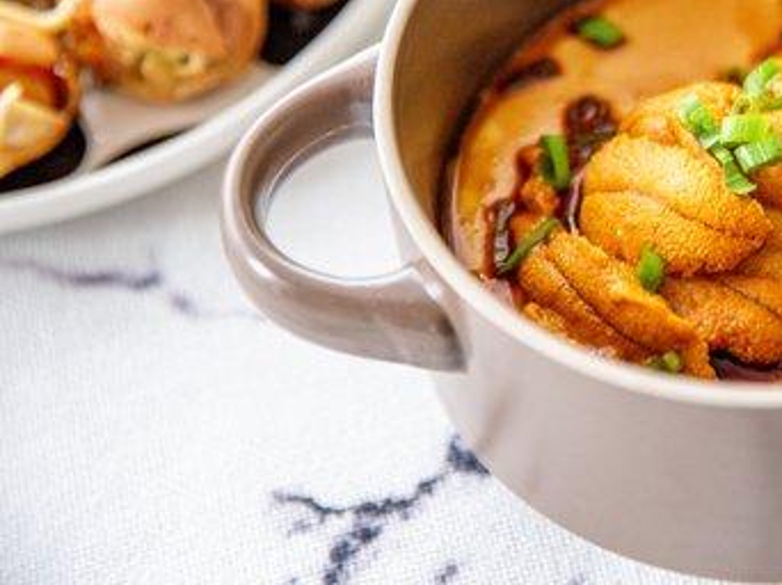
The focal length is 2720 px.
- the pot handle at 305,289 width across: 25 millimetres
- d(the pot handle at 305,289, the food on plate at 778,170): 69 millimetres
